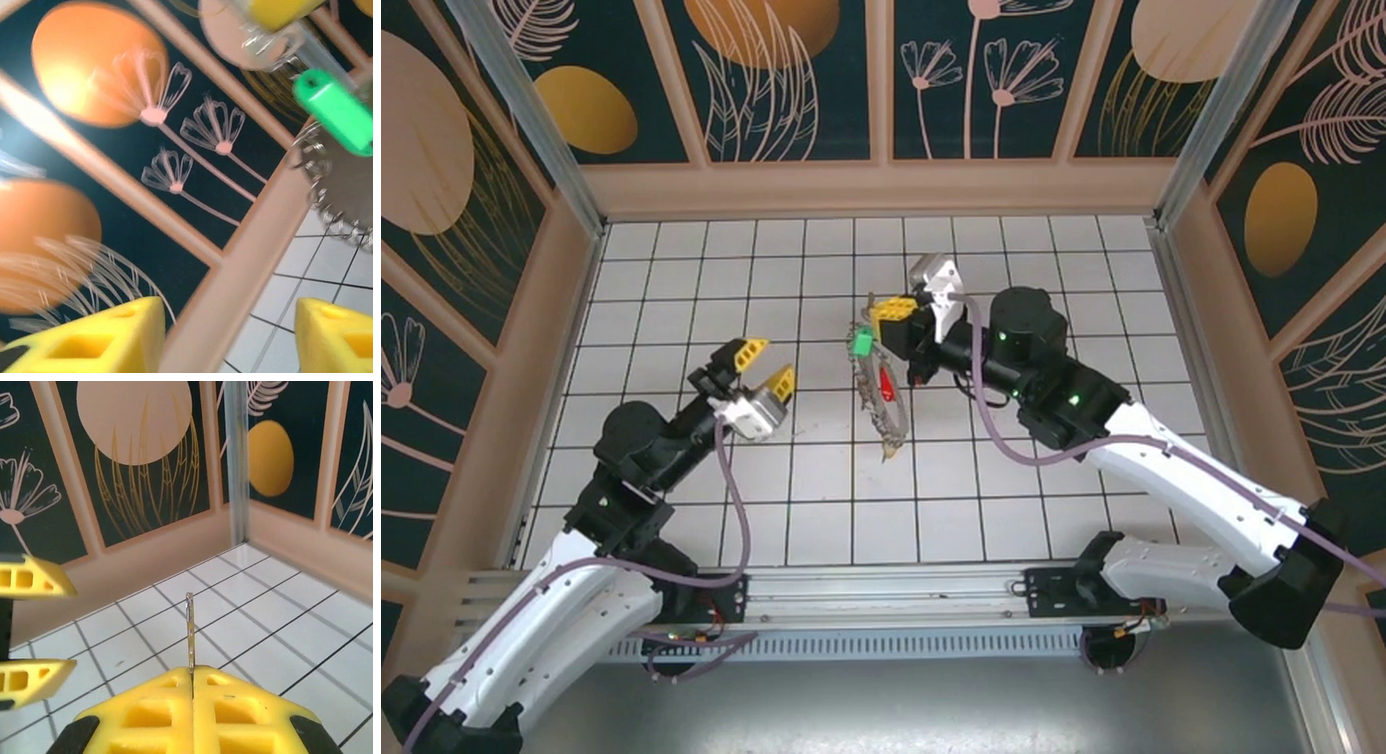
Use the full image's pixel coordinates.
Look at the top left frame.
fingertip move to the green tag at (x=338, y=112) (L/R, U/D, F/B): right by 49 millimeters, up by 43 millimeters, forward by 74 millimeters
